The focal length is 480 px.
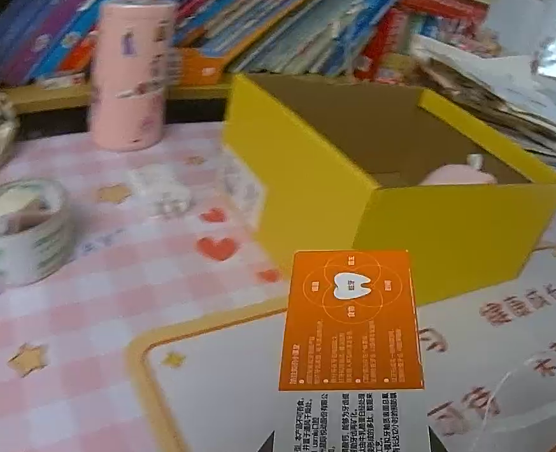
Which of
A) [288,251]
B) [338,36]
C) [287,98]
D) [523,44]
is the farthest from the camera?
[523,44]

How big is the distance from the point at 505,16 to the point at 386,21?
0.29 meters

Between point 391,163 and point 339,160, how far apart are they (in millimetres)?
293

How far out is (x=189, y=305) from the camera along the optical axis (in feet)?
1.10

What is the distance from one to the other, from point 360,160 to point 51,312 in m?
0.37

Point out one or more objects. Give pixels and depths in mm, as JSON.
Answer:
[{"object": "yellow box", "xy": [451, 226], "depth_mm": 328}, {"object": "bench", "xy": [4, 393], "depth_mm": 245}, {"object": "toothpaste carton", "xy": [351, 386], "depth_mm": 112}]

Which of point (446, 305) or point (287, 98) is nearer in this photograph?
point (446, 305)

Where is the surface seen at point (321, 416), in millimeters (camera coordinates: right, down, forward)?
(10, 45, 107)

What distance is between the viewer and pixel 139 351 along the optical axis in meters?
0.29

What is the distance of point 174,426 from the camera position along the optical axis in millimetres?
250

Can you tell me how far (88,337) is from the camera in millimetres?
295

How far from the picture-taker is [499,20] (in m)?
0.84

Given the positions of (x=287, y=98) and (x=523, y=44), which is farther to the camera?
(x=523, y=44)

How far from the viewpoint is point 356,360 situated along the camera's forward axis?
118 millimetres

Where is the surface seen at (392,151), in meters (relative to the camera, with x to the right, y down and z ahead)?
(0.134, -0.093, 0.561)

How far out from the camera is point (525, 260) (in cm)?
43.1

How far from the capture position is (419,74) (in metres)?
0.81

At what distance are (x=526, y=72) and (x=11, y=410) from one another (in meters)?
0.95
